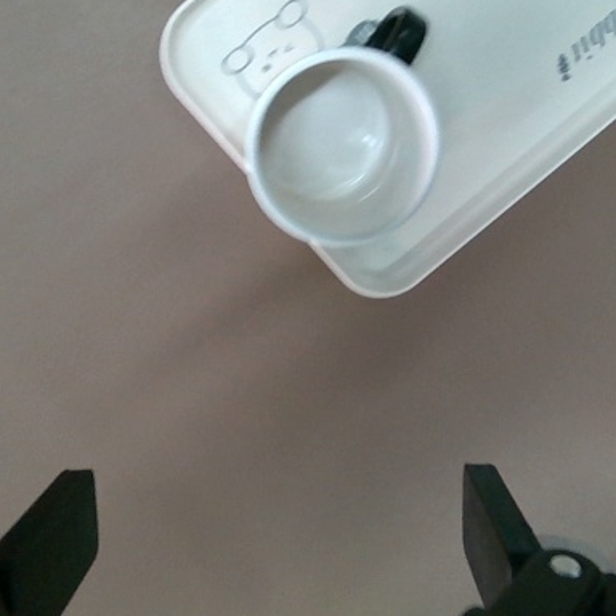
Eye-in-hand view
Operator: Camera distance of the cup? Round it.
Robot: roughly 38 centimeters
Operator: will need to grip the cup, how wide is it
Round it.
Robot: roughly 9 centimeters
